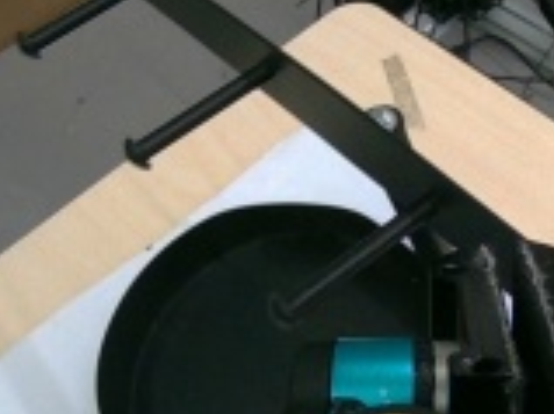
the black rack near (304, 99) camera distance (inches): 7.5
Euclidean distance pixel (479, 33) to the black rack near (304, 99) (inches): 50.7
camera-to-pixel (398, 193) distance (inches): 6.7
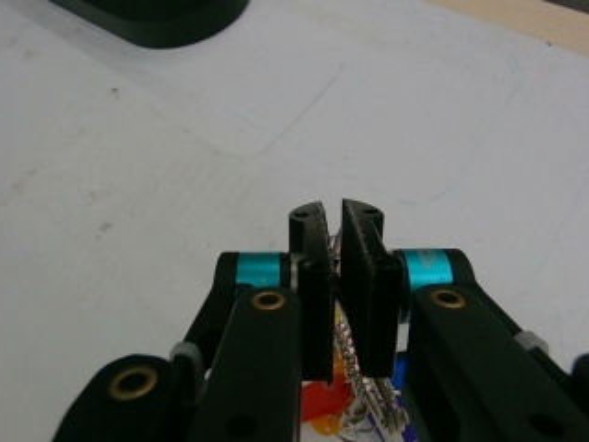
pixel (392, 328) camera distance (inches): 3.3
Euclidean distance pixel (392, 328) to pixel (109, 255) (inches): 10.0
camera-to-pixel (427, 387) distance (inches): 2.7
